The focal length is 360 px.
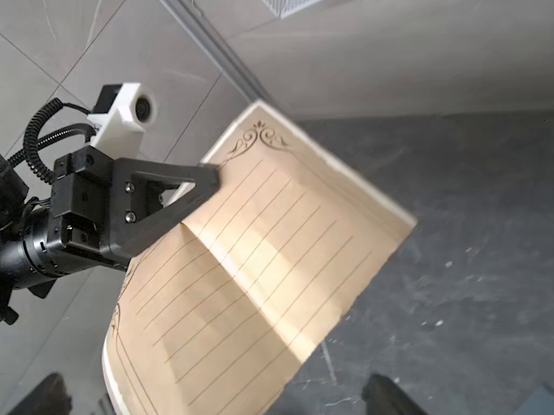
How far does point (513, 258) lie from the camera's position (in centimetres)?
45.8

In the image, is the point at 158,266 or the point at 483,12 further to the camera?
the point at 483,12

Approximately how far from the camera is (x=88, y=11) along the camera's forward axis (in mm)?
621

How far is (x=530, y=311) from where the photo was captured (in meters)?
0.423

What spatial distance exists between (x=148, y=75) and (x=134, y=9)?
123 millimetres

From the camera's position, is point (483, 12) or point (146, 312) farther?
point (483, 12)

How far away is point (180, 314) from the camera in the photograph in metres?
0.213

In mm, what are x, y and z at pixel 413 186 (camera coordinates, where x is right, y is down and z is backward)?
(201, -33, -587)

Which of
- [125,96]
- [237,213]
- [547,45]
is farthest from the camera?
[547,45]

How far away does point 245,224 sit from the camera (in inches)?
9.27

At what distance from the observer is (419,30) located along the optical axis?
0.533m

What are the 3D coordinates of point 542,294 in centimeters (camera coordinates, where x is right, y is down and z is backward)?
(26.7, 8.1, -42.4)

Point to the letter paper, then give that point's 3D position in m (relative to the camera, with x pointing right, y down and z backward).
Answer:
(260, 263), at (-0.012, 0.032, -0.225)

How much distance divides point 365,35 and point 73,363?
2.591 ft

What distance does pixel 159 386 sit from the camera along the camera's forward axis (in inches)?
7.69

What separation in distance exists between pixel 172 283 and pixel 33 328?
1.979 ft

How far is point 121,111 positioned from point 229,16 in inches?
19.92

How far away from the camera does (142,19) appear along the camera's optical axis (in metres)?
0.690
